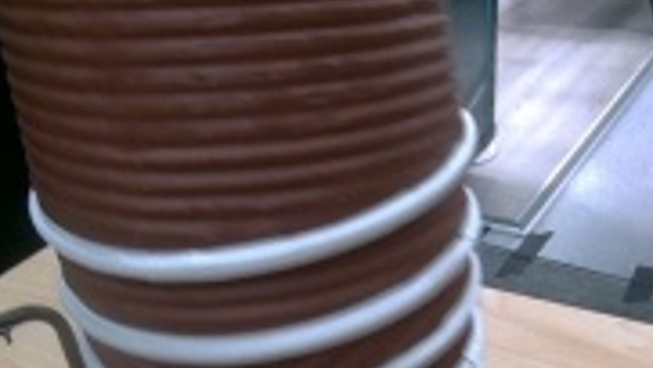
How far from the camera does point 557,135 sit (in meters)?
2.32

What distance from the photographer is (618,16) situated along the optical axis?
3353 mm

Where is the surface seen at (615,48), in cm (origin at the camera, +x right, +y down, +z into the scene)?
(106.3, -49.2, 298.0)

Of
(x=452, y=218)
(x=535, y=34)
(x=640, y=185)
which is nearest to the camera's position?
(x=452, y=218)

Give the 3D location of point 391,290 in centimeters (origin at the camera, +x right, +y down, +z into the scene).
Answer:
(1.1, 1.9, 13.5)

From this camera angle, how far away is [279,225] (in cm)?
12.6

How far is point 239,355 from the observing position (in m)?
0.13

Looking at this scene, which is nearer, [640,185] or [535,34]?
[640,185]

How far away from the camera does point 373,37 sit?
12.7 cm

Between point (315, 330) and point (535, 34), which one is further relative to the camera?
point (535, 34)

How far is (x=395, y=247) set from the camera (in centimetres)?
13.5

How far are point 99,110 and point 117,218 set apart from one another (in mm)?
18

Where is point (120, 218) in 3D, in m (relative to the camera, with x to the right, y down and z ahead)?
(-0.034, 0.006, 0.128)

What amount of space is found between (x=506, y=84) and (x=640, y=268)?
3.972 feet

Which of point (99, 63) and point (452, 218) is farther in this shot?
point (452, 218)

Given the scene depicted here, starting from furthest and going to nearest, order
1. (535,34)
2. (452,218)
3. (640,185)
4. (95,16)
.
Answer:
1. (535,34)
2. (640,185)
3. (452,218)
4. (95,16)

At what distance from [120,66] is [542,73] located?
2.82m

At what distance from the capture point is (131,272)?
128 mm

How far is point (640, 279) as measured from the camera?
1.61 metres

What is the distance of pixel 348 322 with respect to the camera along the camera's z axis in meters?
0.13

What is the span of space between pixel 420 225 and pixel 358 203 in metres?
0.01

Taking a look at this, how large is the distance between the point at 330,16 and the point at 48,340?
419mm

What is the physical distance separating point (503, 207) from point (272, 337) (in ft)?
6.17
